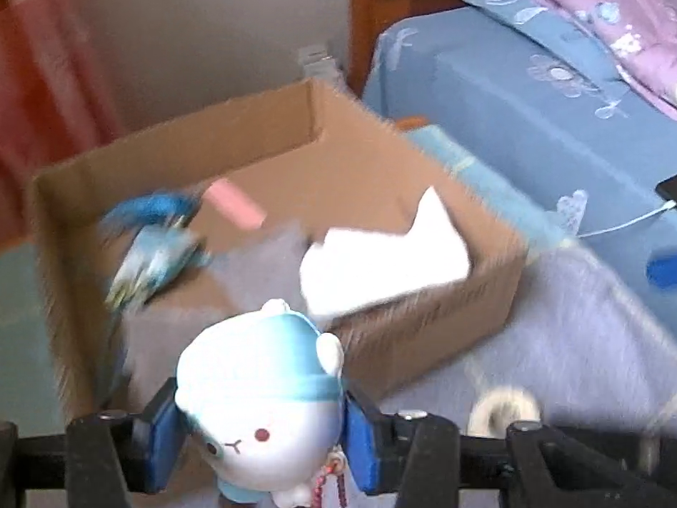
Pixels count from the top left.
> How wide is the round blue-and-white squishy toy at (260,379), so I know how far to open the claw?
approximately 4.0 cm
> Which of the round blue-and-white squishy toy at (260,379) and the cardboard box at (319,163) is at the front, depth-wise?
the round blue-and-white squishy toy
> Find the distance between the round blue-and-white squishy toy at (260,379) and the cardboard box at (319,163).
approximately 34.4 cm
